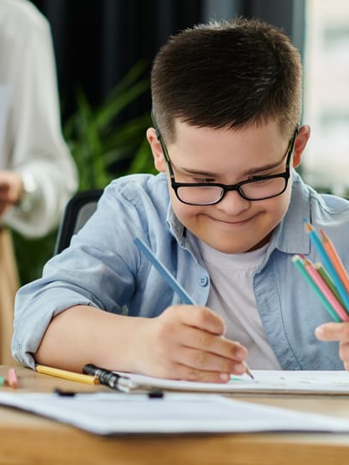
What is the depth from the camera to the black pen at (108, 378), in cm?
181.1
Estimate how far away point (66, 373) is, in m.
1.863
